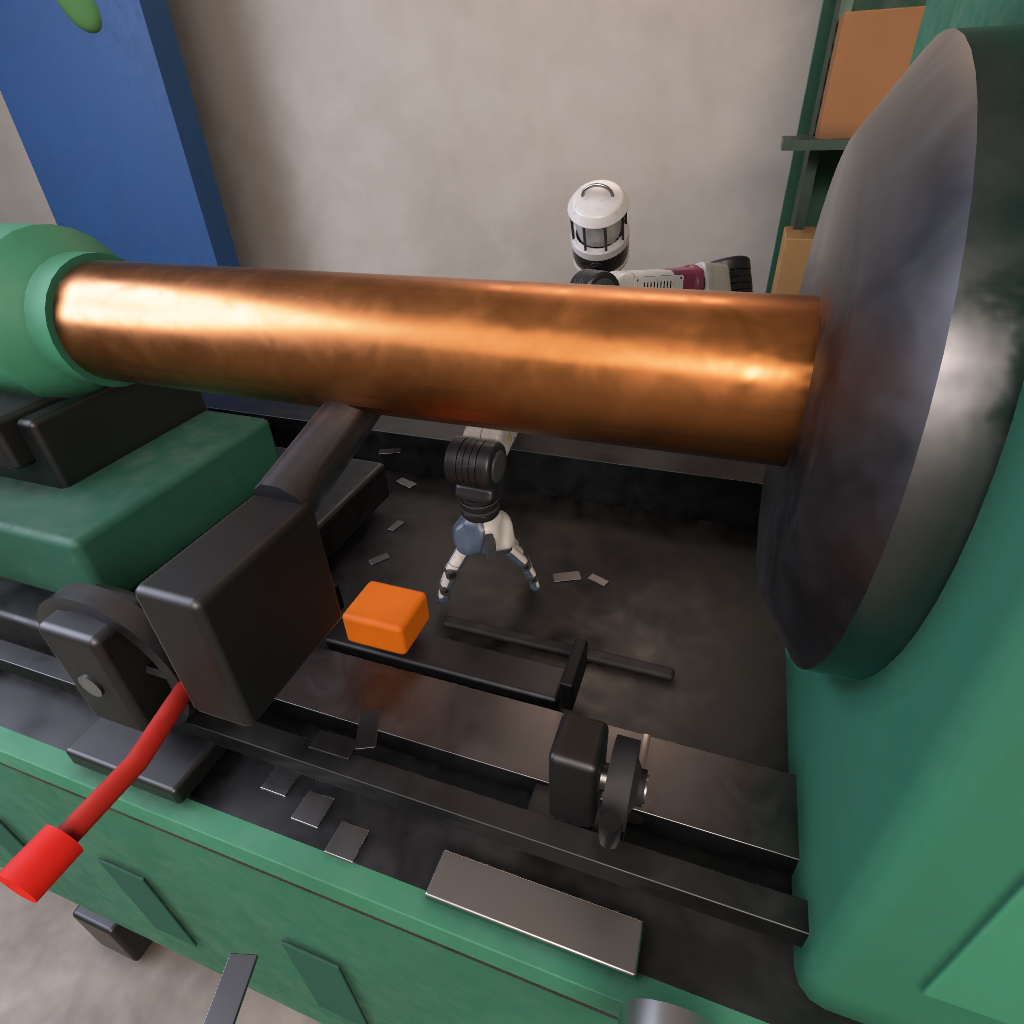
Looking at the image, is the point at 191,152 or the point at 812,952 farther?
the point at 191,152

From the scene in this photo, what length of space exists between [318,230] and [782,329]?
289.4cm

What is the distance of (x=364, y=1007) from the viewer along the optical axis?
37.39 inches

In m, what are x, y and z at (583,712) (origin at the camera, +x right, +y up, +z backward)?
(0.097, -0.272, -0.811)

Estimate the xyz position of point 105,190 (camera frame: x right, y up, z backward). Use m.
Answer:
(-1.799, 1.423, -2.642)

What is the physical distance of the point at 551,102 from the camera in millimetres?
2281

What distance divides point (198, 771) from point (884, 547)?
77.1 centimetres

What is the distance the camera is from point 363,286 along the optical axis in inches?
26.85

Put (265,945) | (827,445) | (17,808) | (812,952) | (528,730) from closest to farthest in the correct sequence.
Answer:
(827,445) < (812,952) < (528,730) < (265,945) < (17,808)

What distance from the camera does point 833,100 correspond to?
162.1 cm

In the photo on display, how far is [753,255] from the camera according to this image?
233.3 centimetres

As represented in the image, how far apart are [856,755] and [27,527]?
40.15 inches

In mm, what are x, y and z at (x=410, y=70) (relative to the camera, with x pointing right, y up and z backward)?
(-405, 1763, -2384)

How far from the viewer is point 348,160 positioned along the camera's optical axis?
2.661 m

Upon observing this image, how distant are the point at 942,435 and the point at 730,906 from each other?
1.533 feet

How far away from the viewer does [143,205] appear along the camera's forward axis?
261.8cm

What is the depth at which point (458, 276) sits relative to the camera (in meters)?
2.783

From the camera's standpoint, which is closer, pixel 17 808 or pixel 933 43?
pixel 933 43

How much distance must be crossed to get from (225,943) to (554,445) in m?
1.080

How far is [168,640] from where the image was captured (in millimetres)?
578

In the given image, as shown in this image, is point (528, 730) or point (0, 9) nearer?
point (528, 730)

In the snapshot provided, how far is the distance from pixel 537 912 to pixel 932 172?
69.5 cm

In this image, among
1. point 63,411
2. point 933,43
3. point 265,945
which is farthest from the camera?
point 265,945
